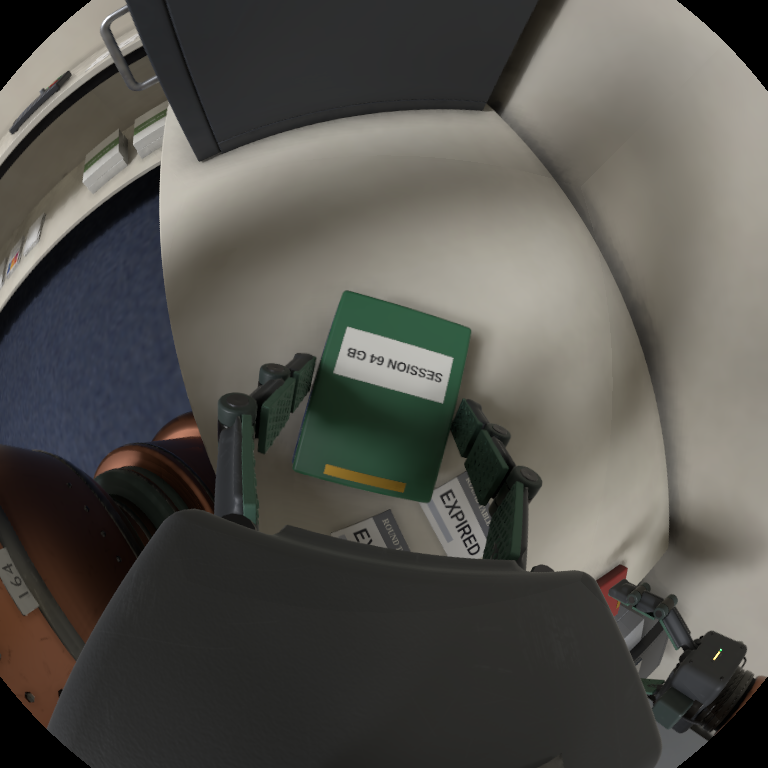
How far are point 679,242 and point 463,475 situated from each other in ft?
1.184

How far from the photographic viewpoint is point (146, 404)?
827mm

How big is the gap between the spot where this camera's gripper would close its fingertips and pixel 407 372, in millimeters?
25

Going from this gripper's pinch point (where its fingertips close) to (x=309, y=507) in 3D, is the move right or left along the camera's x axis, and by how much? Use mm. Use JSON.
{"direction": "left", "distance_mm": 61}

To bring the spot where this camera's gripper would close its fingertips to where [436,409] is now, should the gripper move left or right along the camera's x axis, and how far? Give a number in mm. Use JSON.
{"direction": "right", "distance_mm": 31}

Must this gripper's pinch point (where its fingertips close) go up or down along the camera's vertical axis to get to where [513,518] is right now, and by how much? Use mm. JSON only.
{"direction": "down", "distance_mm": 34}

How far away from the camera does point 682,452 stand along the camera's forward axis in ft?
0.825

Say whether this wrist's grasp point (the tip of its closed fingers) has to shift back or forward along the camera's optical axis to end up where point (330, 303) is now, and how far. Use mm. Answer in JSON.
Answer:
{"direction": "forward", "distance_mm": 62}

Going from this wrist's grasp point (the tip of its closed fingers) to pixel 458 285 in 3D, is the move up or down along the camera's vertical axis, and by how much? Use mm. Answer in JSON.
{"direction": "up", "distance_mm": 101}

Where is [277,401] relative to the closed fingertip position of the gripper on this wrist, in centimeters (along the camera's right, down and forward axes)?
(-4.6, -0.5, -5.4)

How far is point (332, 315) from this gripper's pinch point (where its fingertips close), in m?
0.102

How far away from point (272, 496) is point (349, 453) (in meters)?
0.095

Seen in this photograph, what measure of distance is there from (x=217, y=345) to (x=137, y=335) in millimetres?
1048

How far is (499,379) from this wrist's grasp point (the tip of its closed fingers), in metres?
0.126

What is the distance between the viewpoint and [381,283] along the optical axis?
23.9cm

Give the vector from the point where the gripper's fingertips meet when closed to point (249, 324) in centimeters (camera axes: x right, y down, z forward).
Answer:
(-11.4, -6.2, 5.2)

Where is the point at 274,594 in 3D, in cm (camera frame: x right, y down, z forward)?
(-1.5, 2.9, 3.1)

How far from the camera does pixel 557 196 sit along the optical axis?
0.282 metres

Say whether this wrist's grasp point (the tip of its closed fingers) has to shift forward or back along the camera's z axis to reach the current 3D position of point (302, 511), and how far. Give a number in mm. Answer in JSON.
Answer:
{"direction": "forward", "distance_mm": 43}

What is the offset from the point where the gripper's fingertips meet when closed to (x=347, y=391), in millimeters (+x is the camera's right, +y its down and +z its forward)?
(-23, -8, 3)
